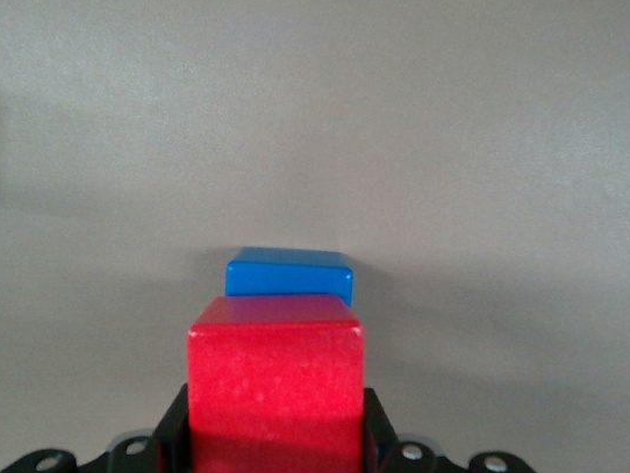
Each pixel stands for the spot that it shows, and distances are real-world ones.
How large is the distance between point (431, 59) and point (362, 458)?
0.175 metres

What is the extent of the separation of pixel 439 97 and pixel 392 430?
0.155 metres

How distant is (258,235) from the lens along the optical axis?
22.0cm

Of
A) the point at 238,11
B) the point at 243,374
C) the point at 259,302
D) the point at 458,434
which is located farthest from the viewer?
the point at 458,434

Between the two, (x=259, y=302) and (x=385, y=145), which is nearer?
(x=259, y=302)

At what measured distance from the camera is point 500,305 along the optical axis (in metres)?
0.227

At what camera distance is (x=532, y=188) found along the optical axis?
0.220 metres

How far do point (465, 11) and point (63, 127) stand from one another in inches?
7.77

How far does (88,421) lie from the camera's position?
229 mm

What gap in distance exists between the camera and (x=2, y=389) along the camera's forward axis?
0.743 ft

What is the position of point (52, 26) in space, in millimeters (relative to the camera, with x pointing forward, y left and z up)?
(208, 122, 98)

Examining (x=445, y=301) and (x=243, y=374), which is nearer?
(x=243, y=374)

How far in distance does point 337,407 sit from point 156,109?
0.160 m

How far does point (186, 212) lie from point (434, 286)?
0.419 ft

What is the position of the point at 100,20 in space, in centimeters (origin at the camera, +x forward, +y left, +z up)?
(20.9, 9.9, 10.0)

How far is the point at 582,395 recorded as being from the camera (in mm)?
233

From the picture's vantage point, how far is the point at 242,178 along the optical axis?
8.56 inches

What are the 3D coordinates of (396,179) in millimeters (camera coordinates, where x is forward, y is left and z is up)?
(219, -40, 28)

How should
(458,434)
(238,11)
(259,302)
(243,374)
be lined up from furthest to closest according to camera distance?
(458,434) → (238,11) → (259,302) → (243,374)

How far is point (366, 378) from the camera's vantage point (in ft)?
0.753

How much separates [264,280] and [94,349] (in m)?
0.111

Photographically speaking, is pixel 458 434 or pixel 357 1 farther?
pixel 458 434

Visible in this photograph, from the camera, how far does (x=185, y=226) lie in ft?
0.720
